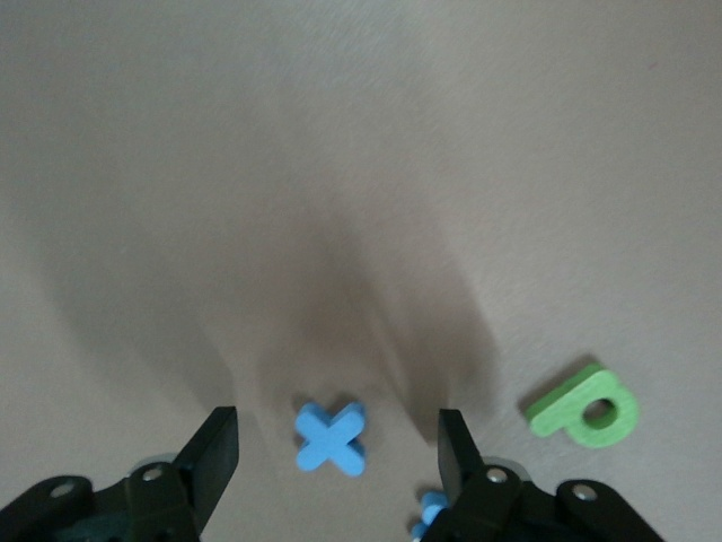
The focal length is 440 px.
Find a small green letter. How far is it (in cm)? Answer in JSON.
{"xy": [560, 409], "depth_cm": 14.5}
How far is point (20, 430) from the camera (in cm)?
16.7
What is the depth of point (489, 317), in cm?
14.8
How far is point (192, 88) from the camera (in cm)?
14.4
